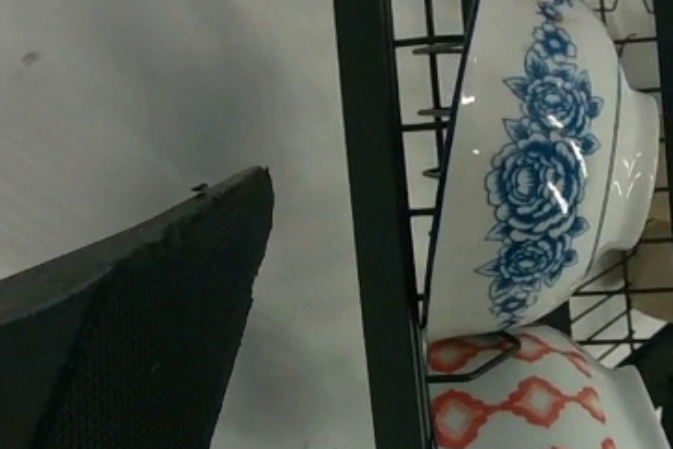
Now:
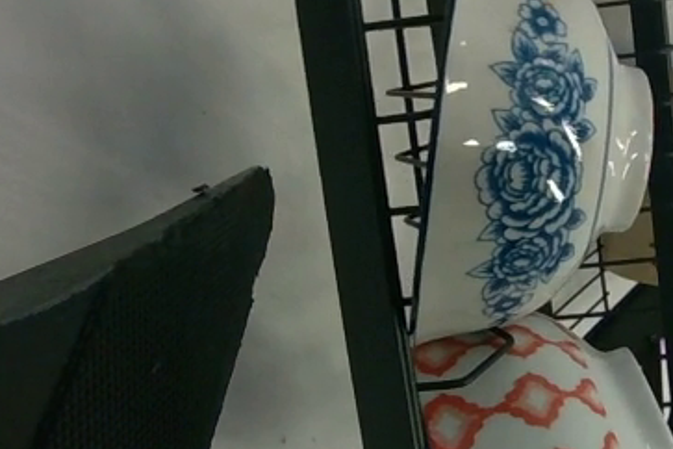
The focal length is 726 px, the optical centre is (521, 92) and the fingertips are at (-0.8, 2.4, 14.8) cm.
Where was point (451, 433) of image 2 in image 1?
[456, 425]
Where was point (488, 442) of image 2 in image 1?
[490, 436]
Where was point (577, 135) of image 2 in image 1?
[582, 148]
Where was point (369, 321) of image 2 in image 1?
[386, 318]
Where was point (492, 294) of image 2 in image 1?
[498, 292]
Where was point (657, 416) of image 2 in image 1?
[657, 431]
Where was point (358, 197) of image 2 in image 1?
[381, 200]
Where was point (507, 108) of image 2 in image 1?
[516, 119]
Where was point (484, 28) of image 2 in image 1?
[499, 47]
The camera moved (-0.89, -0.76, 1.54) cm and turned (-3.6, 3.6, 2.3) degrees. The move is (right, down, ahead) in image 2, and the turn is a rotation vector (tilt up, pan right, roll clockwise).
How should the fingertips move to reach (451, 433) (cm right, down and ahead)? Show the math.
Same point in image 1: (456, 425)
Lens distortion: small
With the camera's turn undone = (456, 425) rotated by (3.6, -3.6, -2.3) degrees = (424, 377)
Disparity in y = 377 − 433 = -56 px
Pixels from centre = 377 − 92 = 285 px
Depth = (focal length × move down − pixels from centre × move ahead) / disparity = (726 × (-0.76) − 285 × 1.54) / (-56) = (-551.76 − 438.9) / (-56) = -990.66 / (-56) = 17.7 cm
Right of the camera = (x − centre x) × depth / focal length = (451 − 521) × 17.7 / 726 = -1.7 cm
Down from the camera = (y − centre y) × depth / focal length = (433 − 92) × 17.7 / 726 = 8.3 cm
Offset = (right, down, depth) − fingertips = (-1.7, 8.3, 17.7) − (-0.8, 2.4, 14.8) = (-0.9, 5.9, 2.9) cm
Between the fingers? no
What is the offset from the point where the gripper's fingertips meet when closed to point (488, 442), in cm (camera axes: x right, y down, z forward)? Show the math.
Same point in image 1: (490, 436)
Lens distortion: small
With the camera's turn undone = (490, 436) rotated by (3.6, -3.6, -2.3) degrees = (458, 385)
Disparity in y = 385 − 442 = -57 px
Pixels from centre = 385 − 92 = 293 px
Depth = (focal length × move down − pixels from centre × move ahead) / disparity = (726 × (-0.76) − 293 × 1.54) / (-57) = (-551.76 − 451.22) / (-57) = -1002.98 / (-57) = 17.6 cm
Right of the camera = (x − centre x) × depth / focal length = (488 − 521) × 17.6 / 726 = -0.8 cm
Down from the camera = (y − centre y) × depth / focal length = (442 − 92) × 17.6 / 726 = 8.5 cm
Offset = (right, down, depth) − fingertips = (-0.8, 8.5, 17.6) − (-0.8, 2.4, 14.8) = (0.0, 6.1, 2.8) cm
Between the fingers? no
